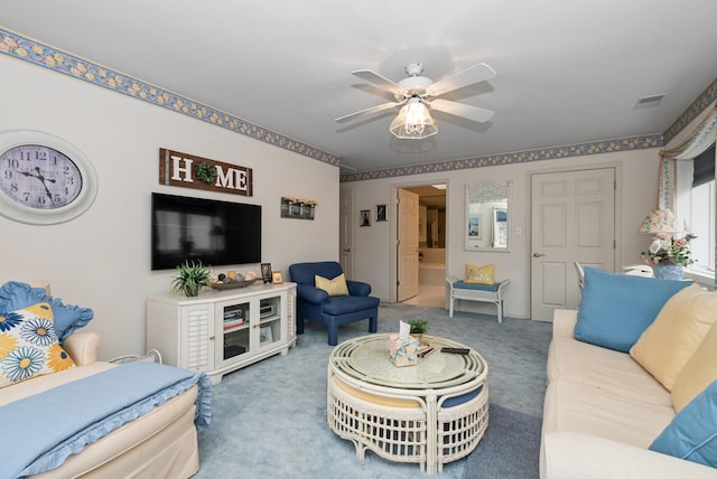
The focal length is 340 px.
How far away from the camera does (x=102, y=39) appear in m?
2.17

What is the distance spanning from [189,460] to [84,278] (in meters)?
1.60

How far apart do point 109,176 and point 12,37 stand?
0.94 meters

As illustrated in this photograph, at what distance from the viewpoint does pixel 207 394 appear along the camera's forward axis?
177 cm

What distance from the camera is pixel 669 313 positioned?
175 cm

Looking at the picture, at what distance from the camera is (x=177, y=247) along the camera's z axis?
2.93 m

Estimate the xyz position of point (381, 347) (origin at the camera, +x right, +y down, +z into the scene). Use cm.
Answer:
(15, 73, 227)

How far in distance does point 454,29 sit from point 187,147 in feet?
7.90

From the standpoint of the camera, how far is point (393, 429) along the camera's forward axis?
1.64 meters

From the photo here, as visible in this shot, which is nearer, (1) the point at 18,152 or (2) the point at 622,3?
(2) the point at 622,3

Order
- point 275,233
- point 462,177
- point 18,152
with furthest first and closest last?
point 462,177
point 275,233
point 18,152

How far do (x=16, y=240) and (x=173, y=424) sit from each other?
165 centimetres

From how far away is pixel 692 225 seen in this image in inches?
132

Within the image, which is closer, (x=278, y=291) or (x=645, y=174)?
(x=278, y=291)

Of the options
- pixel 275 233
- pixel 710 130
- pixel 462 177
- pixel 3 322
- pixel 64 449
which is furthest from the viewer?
pixel 462 177

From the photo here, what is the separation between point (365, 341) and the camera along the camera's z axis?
238 centimetres

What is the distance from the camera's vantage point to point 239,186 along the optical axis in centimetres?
354

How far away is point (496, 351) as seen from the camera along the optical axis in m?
3.40

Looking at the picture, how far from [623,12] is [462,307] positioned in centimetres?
417

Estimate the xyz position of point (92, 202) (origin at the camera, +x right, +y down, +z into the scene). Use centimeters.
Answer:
(-193, -27, 246)

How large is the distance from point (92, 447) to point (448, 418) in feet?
4.74

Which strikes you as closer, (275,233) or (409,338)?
(409,338)

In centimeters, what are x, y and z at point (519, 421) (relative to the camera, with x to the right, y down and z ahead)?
(98, 111, 207)
